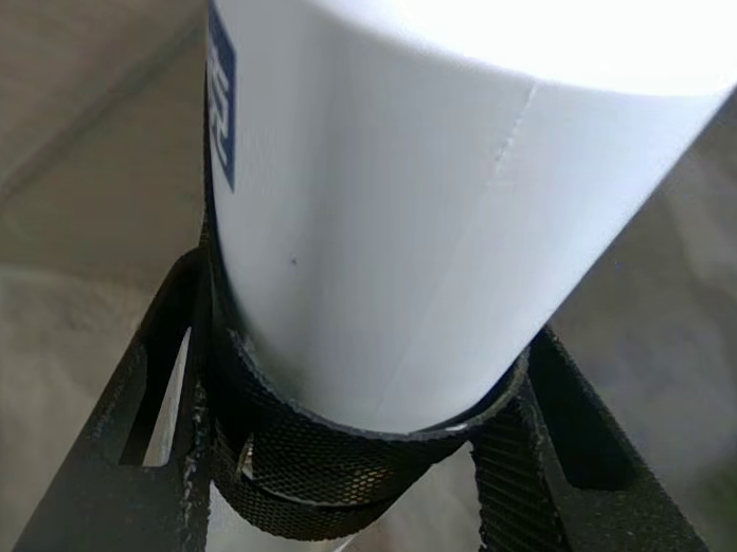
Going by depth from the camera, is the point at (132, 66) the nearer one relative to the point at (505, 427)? Nope.
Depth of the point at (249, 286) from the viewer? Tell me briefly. 0.074 m or so.
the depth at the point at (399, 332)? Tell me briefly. 0.069 m.
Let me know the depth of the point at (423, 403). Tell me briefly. Estimated at 0.079 m.
